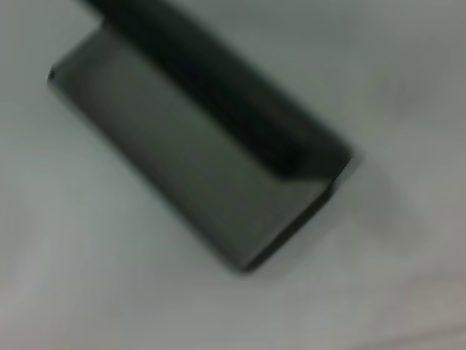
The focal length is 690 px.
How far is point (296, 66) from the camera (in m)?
0.379
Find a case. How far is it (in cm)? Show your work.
Position in the image: (196, 128)
Edge pixels: (127, 160), (223, 44)
Apparent size = √((223 - 127)² + (160 - 44)²) = 151 px
Real size ≈ 8.6 cm
Distance from the camera = focal length × real size / apparent size = 690 × 8.6 / 151 = 39.3 cm
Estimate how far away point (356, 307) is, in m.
0.322
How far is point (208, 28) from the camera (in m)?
0.401
